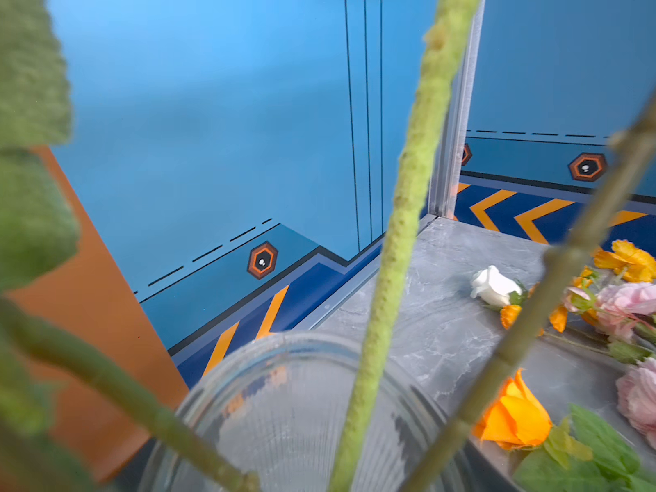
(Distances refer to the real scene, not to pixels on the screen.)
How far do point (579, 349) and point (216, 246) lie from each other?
16.45 inches

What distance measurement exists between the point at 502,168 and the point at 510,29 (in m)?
0.211

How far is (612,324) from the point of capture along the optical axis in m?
0.313

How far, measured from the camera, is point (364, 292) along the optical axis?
0.439 m

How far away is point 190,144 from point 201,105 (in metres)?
0.034

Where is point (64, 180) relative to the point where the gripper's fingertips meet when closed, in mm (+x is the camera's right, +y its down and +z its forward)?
(-182, -93, 89)

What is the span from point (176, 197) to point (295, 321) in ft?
0.827

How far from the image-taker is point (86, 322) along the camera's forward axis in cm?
22.0

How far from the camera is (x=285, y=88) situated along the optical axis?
296mm

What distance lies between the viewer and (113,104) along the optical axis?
0.192m

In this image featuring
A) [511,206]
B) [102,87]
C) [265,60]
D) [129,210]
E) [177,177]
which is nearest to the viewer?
[102,87]

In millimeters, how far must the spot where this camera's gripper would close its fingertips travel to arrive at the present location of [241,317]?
272

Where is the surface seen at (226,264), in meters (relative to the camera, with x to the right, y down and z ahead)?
(-0.116, 0.019, 0.305)

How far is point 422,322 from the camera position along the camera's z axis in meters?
0.381

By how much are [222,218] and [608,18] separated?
563 mm

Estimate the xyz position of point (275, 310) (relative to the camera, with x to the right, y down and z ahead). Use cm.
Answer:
(-7.6, 8.4, 38.6)

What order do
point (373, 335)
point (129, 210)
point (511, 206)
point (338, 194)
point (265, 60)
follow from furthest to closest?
1. point (511, 206)
2. point (338, 194)
3. point (265, 60)
4. point (129, 210)
5. point (373, 335)

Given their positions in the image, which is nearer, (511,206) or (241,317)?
(241,317)

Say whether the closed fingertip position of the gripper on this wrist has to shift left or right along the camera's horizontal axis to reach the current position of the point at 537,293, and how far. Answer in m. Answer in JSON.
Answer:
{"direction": "right", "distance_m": 0.056}

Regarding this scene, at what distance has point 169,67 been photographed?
0.212m

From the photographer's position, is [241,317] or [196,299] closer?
[196,299]

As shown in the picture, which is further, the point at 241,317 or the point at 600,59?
the point at 600,59

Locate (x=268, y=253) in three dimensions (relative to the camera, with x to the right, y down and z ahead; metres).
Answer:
(-0.077, 0.008, 0.346)

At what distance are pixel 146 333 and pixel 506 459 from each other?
34.6 centimetres

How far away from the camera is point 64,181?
184 millimetres

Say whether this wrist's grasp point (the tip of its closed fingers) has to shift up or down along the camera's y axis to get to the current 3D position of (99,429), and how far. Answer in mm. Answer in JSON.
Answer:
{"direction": "down", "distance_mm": 117}

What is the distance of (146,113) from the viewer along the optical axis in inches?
8.23
